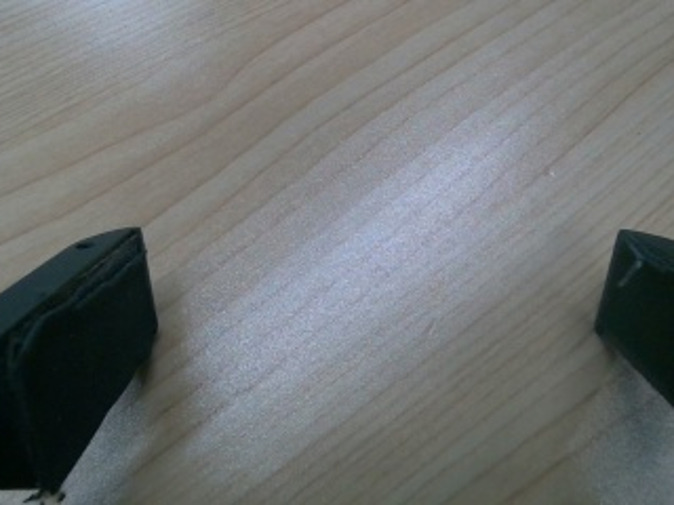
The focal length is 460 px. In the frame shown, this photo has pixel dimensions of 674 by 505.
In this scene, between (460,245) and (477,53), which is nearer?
(460,245)

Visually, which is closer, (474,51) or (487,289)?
(487,289)

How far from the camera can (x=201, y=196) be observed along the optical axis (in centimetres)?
11.0

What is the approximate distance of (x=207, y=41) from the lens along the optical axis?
12.8 centimetres

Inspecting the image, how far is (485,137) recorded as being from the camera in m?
0.116

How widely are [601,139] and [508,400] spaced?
0.072 meters

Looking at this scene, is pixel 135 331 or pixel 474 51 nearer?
pixel 135 331

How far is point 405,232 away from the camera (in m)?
0.106

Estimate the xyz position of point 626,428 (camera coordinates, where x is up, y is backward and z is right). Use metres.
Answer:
(-0.035, -0.089, 0.058)

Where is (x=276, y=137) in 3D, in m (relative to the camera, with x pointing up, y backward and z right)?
(0.029, -0.116, -0.015)

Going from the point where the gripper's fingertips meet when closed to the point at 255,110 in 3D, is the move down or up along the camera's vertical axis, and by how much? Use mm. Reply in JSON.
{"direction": "up", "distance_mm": 39}

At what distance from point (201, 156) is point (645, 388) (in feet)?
0.368

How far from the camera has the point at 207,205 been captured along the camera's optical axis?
109mm

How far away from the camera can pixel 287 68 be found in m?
0.125

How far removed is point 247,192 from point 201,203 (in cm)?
1.1

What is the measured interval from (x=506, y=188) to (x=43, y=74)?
12.5 centimetres

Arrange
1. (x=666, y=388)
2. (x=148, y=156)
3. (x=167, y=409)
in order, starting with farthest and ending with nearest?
(x=148, y=156), (x=167, y=409), (x=666, y=388)

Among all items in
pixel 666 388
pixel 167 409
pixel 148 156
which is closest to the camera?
pixel 666 388

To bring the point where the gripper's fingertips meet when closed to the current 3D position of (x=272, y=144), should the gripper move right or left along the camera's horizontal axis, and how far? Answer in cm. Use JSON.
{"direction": "left", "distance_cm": 2.9}

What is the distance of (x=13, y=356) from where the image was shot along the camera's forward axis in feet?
0.177

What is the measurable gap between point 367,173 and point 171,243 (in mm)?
49

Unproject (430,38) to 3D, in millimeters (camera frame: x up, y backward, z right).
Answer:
(61, -129, 27)

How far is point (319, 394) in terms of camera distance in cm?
9.2

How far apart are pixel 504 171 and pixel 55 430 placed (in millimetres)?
103

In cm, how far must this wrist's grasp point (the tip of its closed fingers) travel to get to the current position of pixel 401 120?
3.7

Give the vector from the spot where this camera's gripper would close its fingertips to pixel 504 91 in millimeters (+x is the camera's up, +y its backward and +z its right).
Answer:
(45, -10, 33)

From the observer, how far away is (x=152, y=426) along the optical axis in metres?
0.090
